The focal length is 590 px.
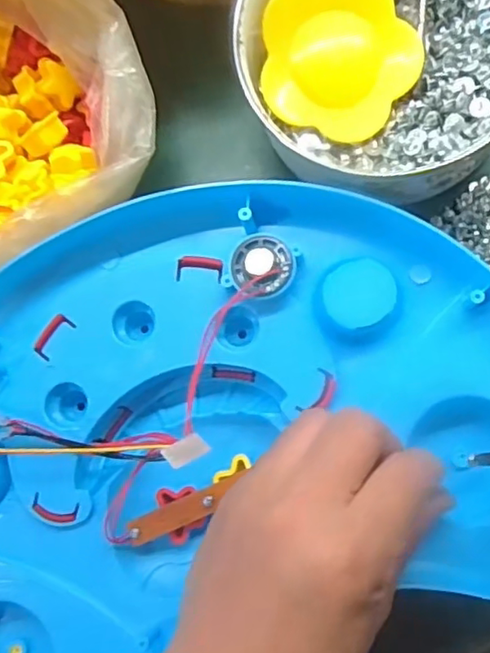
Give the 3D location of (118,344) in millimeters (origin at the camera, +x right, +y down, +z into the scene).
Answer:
(-61, 9, 292)

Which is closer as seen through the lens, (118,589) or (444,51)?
(118,589)

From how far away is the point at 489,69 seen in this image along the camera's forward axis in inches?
11.71

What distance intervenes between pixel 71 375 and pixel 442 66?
0.797 ft

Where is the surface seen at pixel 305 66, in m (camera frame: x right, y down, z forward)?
(0.031, -0.132, 0.306)

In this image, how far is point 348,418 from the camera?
224 mm

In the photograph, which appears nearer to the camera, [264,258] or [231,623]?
[231,623]

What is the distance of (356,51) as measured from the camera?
0.304 meters

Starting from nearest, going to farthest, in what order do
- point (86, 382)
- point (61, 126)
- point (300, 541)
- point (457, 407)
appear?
point (300, 541)
point (457, 407)
point (86, 382)
point (61, 126)

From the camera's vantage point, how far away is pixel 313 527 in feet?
0.618

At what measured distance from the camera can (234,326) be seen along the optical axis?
297mm

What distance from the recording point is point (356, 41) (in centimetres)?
30.3

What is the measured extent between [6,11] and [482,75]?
0.781ft

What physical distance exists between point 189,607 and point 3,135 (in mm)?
246

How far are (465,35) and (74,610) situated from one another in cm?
34.3

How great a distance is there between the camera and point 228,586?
207 millimetres

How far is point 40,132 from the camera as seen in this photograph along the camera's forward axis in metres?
0.313

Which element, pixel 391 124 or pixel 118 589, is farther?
pixel 391 124

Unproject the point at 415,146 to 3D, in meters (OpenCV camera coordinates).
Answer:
(0.086, -0.091, 0.299)

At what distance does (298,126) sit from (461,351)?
5.58 inches

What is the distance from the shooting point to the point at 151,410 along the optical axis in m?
0.303

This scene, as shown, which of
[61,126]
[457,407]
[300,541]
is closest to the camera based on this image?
[300,541]
